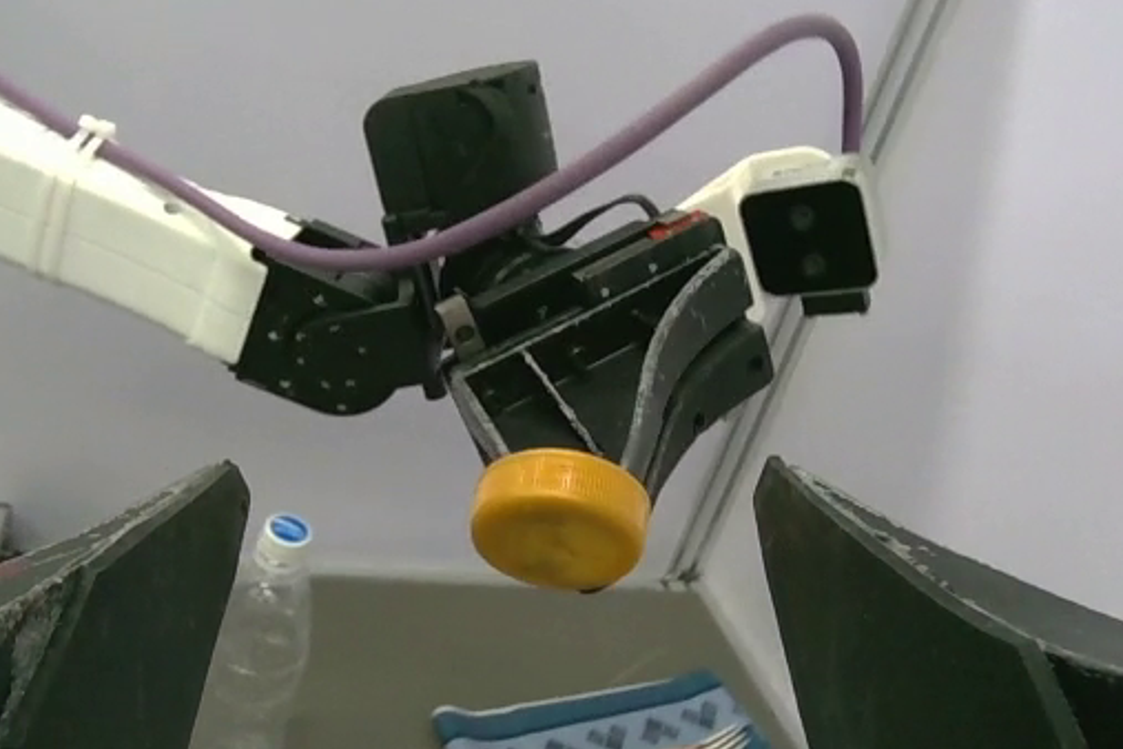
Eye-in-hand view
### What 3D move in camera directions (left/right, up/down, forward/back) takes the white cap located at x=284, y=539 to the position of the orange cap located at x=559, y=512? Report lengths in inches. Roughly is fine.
Right 6 inches, up 3 inches, back 14 inches.

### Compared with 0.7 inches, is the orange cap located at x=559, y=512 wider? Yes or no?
Yes.

